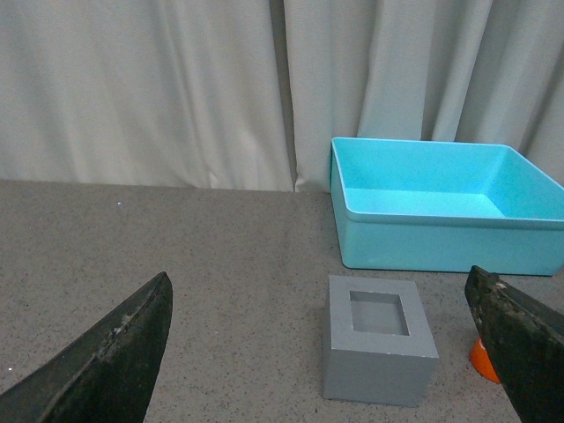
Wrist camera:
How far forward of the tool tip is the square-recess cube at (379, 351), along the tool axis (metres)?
0.120 metres
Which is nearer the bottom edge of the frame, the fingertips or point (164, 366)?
point (164, 366)
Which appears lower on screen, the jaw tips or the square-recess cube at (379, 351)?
the square-recess cube at (379, 351)
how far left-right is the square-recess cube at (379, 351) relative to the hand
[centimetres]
7.2 centimetres right
